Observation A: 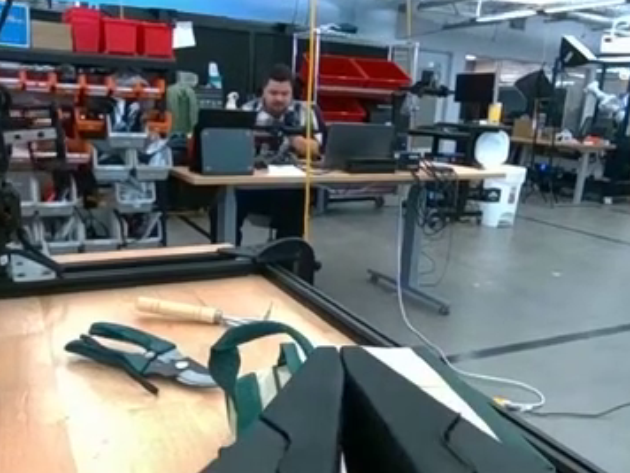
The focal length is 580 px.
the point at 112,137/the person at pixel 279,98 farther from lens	the person at pixel 279,98
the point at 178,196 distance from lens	2.54 meters
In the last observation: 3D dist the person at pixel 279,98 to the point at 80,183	1.08 meters
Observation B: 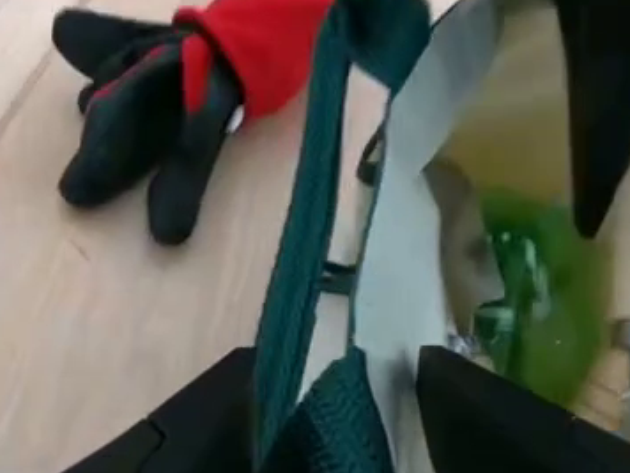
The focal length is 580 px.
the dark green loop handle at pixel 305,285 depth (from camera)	0.12 meters
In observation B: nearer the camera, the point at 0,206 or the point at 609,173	the point at 609,173
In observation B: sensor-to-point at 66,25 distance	0.27 meters
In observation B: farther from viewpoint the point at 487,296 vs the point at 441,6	the point at 441,6
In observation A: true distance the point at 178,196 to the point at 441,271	1.93 meters
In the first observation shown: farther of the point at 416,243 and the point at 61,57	the point at 416,243
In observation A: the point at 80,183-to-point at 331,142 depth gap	0.38 meters
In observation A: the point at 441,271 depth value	3.77 meters
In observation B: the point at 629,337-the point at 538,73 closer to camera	the point at 629,337
